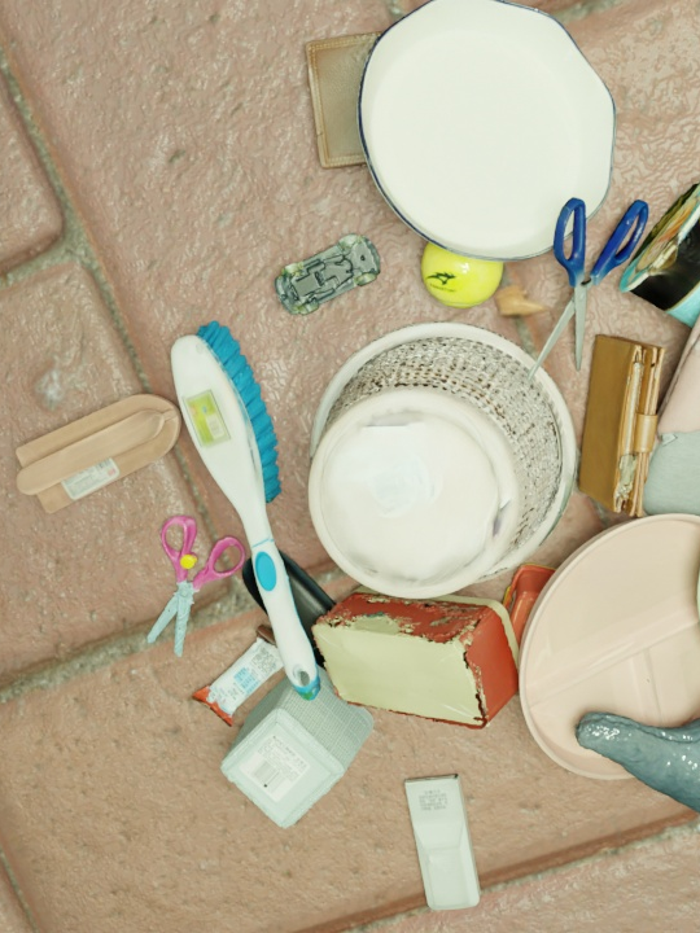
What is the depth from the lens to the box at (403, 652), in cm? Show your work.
Edges: (313, 636), (516, 648)
True size parallel to the image plane ≈ 16.4 cm
Apparent size = √((516 - 313)² + (648 - 636)²) = 203 px
Focal length ≈ 1190 px
Distance from the camera = focal length × true size / apparent size = 1190 × 16.4 / 203 = 96.1 cm
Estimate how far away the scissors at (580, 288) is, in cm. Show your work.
Edges: (569, 200), (534, 378)
True size parallel to the image plane ≈ 14.1 cm
Apparent size = √((569 - 534)² + (378 - 200)²) = 181 px
Distance from the camera = focal length × true size / apparent size = 1190 × 14.1 / 181 = 92.7 cm
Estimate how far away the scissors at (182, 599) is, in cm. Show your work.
Edges: (235, 537), (178, 657)
True size parallel to the image plane ≈ 11.8 cm
Apparent size = √((235 - 178)² + (657 - 537)²) = 133 px
Distance from the camera = focal length × true size / apparent size = 1190 × 11.8 / 133 = 105.6 cm
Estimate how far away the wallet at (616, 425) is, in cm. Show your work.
Edges: (630, 339), (610, 513)
True size parallel to the image plane ≈ 13.7 cm
Apparent size = √((630 - 610)² + (513 - 339)²) = 175 px
Distance from the camera = focal length × true size / apparent size = 1190 × 13.7 / 175 = 93.2 cm
